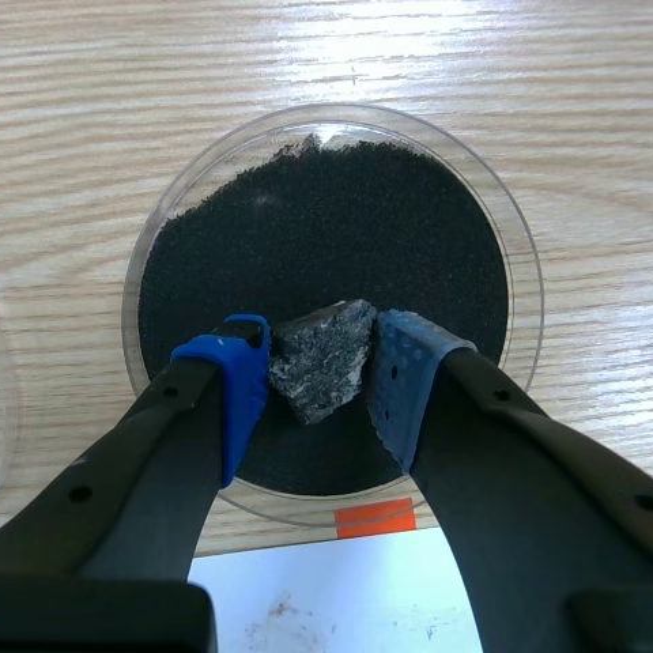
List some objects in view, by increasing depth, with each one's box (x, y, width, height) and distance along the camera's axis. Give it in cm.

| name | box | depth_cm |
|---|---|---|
| clear petri dish | [122, 103, 422, 423] | 11.7 |
| black powder | [139, 143, 368, 354] | 11.9 |

